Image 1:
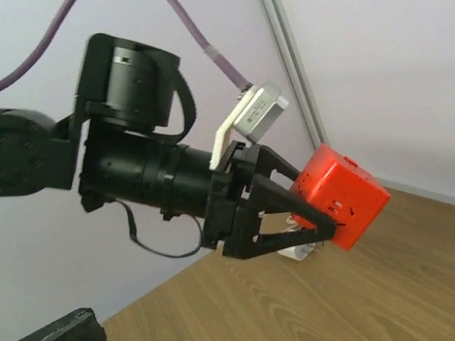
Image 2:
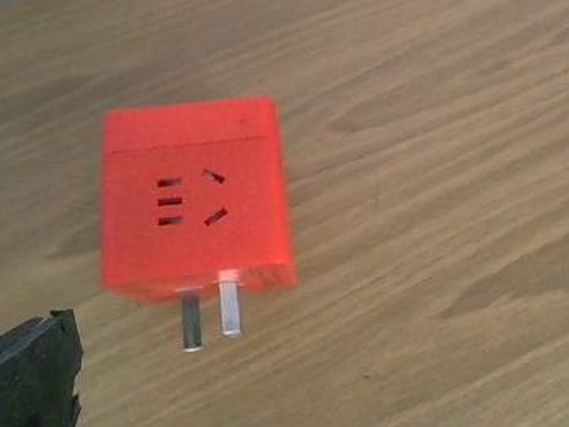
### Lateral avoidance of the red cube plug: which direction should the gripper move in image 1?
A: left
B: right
A

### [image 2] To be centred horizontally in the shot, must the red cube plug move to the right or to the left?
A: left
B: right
B

